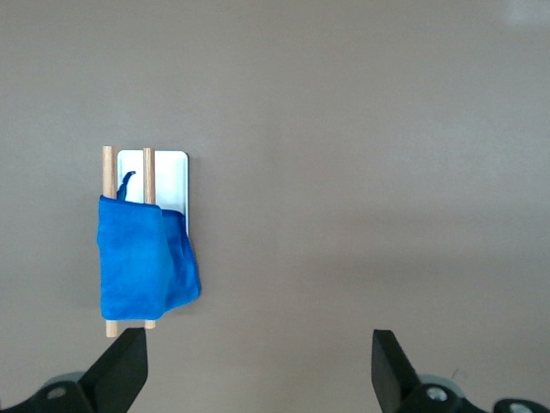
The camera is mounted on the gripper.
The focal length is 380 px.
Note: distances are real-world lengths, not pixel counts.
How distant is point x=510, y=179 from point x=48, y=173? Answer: Straight-line distance, point x=48, y=173 to point x=510, y=179: 74.1 centimetres.
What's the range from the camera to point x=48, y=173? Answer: Point x=48, y=173 lies at roughly 59.7 centimetres from the camera.
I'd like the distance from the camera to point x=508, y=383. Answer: Relative to the camera, point x=508, y=383 sits at a depth of 64.3 centimetres.
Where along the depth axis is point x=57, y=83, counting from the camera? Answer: The distance between the camera and point x=57, y=83 comes out to 58.8 centimetres.
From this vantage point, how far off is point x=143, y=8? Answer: Seen from the camera, point x=143, y=8 lies at a depth of 58.4 centimetres.
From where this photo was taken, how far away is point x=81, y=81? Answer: The distance between the camera and point x=81, y=81 comes out to 58.9 centimetres.
